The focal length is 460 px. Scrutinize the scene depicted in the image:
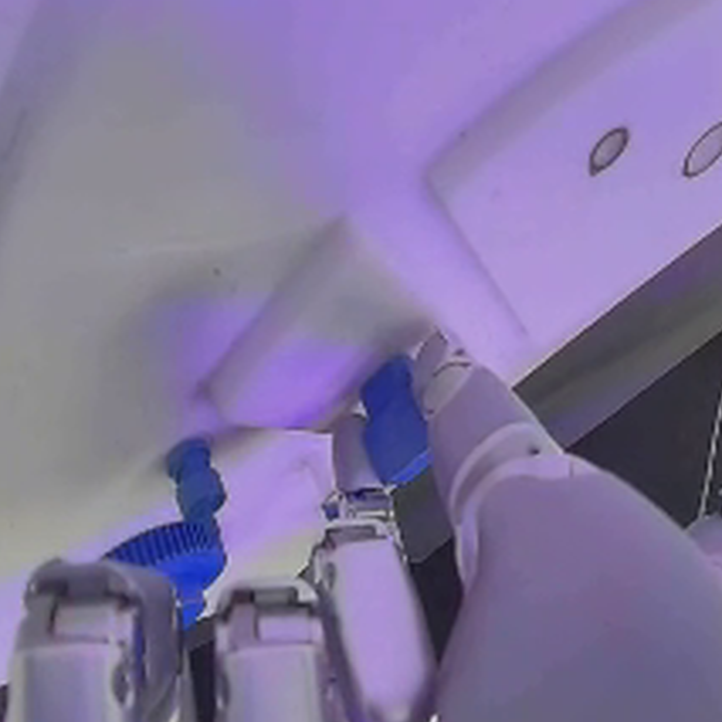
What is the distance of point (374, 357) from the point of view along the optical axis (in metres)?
0.132

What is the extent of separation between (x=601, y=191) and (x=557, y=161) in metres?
0.027

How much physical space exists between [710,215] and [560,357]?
0.101 meters

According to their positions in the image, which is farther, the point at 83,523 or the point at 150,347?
the point at 83,523

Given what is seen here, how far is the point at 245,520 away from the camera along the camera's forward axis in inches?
7.54

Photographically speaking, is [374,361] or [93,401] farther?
[374,361]

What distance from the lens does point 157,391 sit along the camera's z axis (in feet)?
0.348

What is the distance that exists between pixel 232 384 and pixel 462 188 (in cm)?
6.4

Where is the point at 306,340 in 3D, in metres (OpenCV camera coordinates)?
(-0.013, -0.004, 0.112)

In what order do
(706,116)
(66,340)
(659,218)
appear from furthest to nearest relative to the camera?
1. (659,218)
2. (706,116)
3. (66,340)

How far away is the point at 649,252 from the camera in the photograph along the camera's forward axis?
17.3 cm

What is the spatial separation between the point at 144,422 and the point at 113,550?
0.058 meters

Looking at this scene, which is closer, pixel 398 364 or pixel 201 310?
pixel 201 310

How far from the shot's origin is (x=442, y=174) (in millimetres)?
99

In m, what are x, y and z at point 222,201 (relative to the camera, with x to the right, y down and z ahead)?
(-0.024, -0.023, 0.080)

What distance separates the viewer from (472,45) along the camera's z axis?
0.259 feet

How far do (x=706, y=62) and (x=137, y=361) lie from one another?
0.462 feet

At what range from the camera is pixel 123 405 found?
0.333 feet

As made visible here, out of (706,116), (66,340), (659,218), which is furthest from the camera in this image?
(659,218)

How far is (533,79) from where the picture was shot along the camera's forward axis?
0.293ft

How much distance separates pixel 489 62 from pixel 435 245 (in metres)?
0.043

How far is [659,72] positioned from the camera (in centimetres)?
8.7

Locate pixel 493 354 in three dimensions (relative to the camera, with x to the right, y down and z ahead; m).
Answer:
(0.054, -0.003, 0.186)
